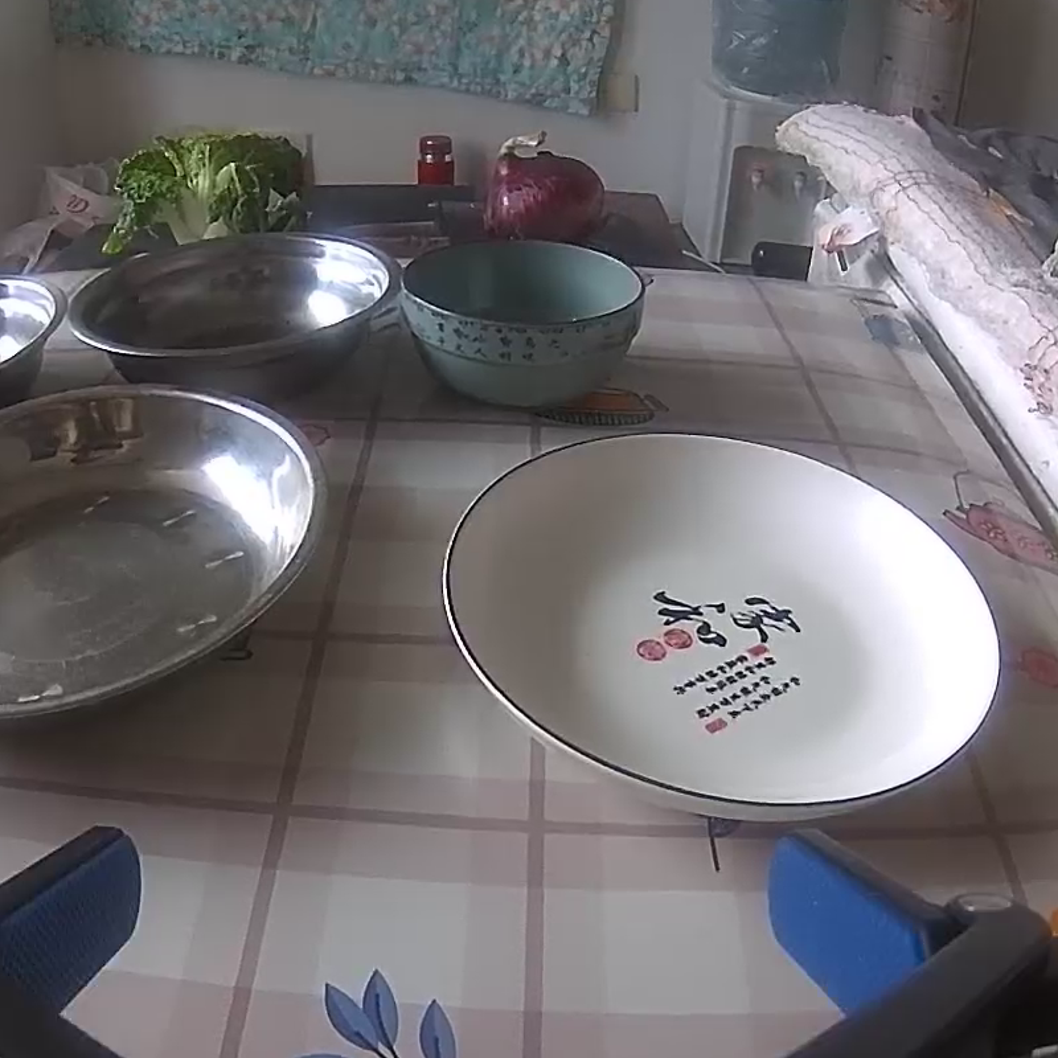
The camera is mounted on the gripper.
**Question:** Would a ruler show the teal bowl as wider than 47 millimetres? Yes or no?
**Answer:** yes

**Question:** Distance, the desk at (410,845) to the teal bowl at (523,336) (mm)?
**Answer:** 230 millimetres

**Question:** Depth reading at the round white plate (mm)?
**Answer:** 327 millimetres

